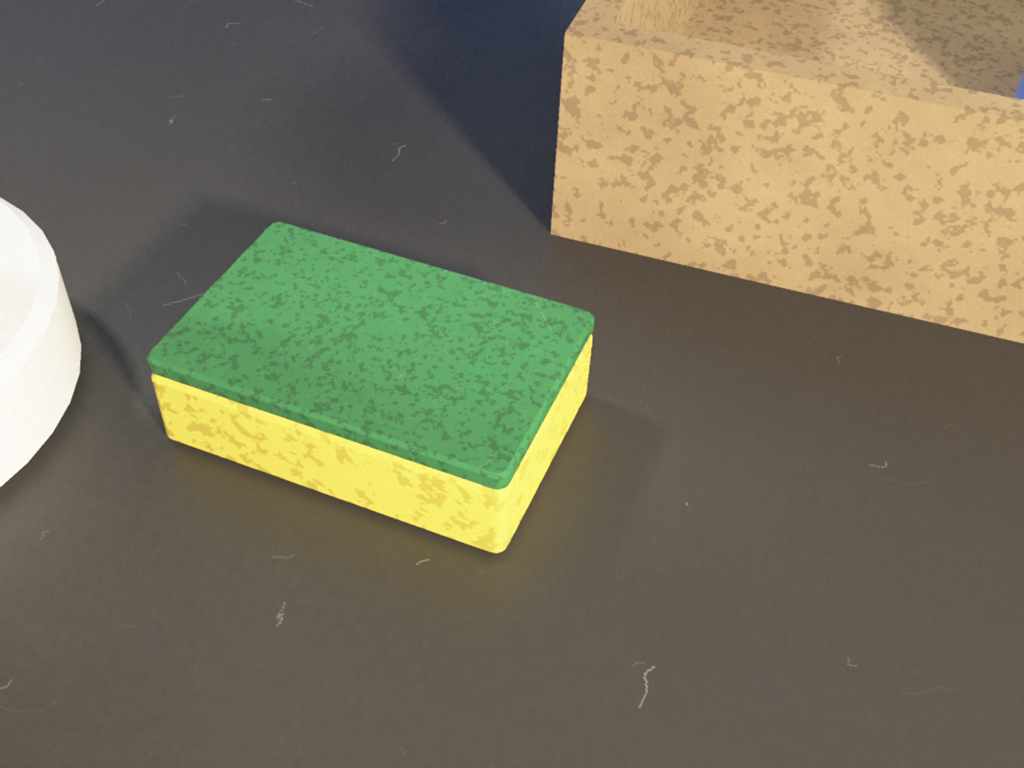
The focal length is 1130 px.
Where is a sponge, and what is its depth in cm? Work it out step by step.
Pixel: (377, 381)
Opposite edges: (190, 308), (561, 439)
Apparent span = sqrt((561 - 190)^2 + (439 - 308)^2) = 393 px
Actual span: about 10.8 cm
Distance = focal length * actual span / apparent span = 1130 * 10.8 / 393 = 31.1 cm
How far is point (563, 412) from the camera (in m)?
0.310
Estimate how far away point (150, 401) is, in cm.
32.8
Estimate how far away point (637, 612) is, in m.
0.282
